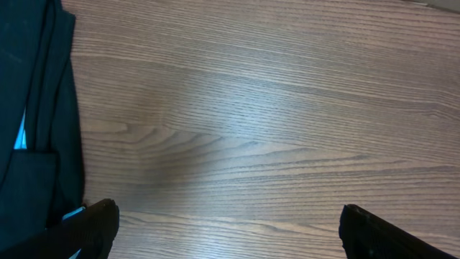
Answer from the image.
Looking at the image, how far left or right of the fingertips is the black cloth at (x=36, y=108) in cm? -> 24.2 cm left
how far is the black cloth at (x=36, y=108) in front of gripper along the direction its pointing
Measure in cm. -> 19.9 cm
